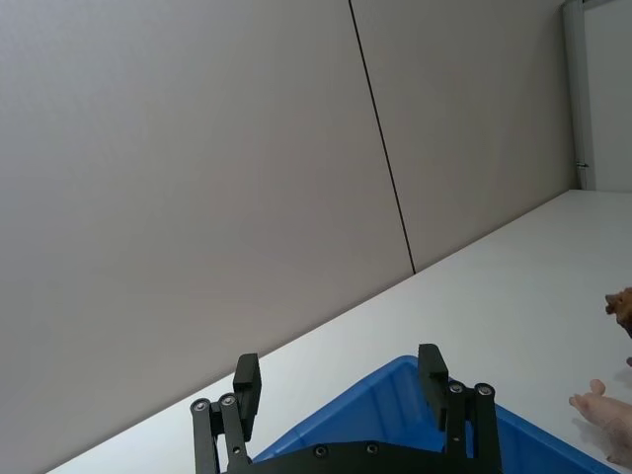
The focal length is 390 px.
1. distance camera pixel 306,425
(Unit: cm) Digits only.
30.1
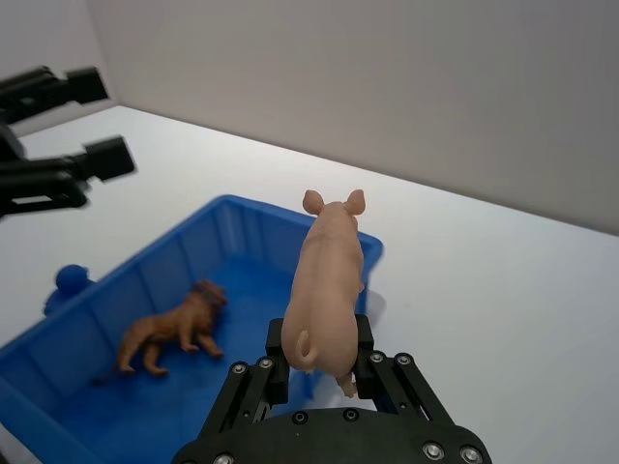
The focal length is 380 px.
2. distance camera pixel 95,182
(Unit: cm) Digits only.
56.9
